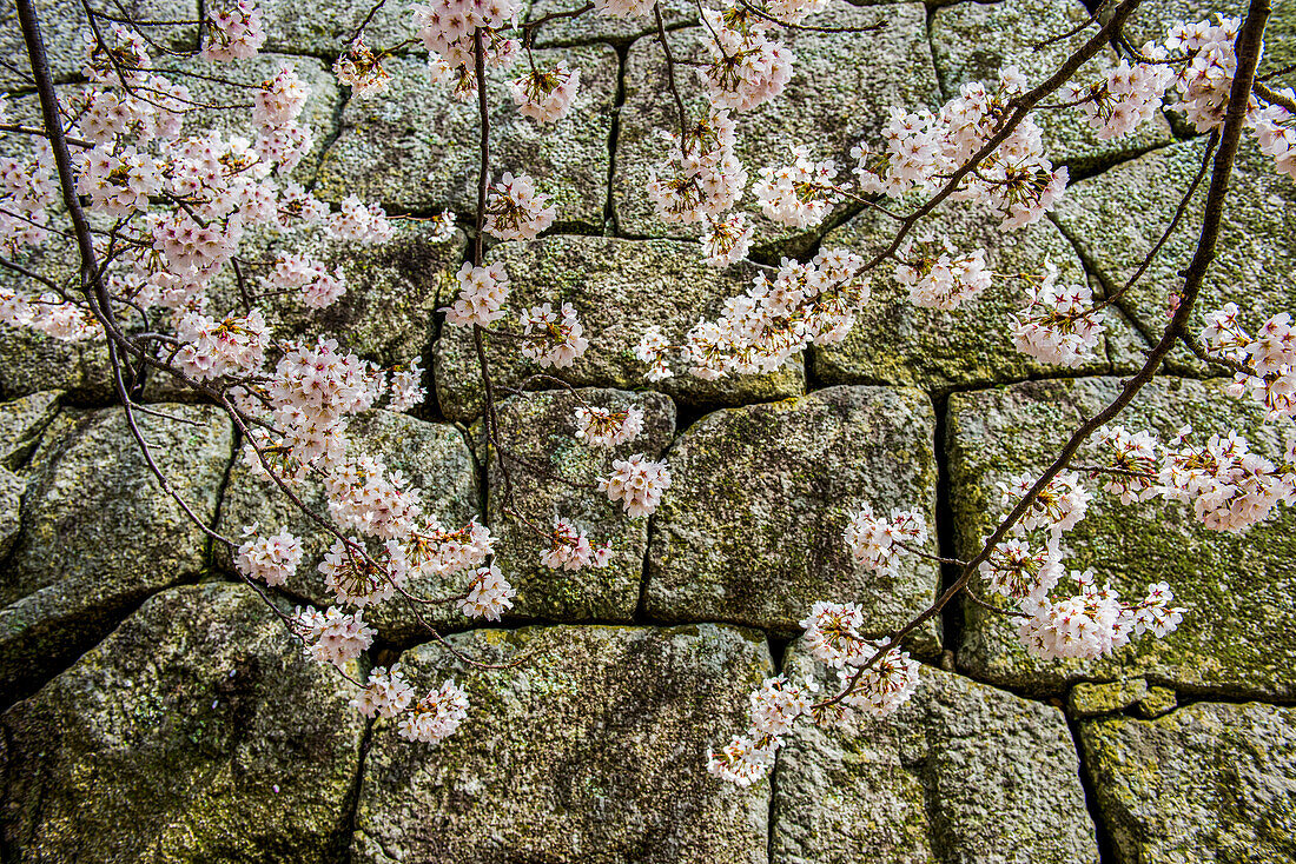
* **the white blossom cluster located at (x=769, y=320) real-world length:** 0.33 m
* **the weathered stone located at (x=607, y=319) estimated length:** 0.61 m
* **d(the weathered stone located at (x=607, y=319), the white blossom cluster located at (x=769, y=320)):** 0.38 m
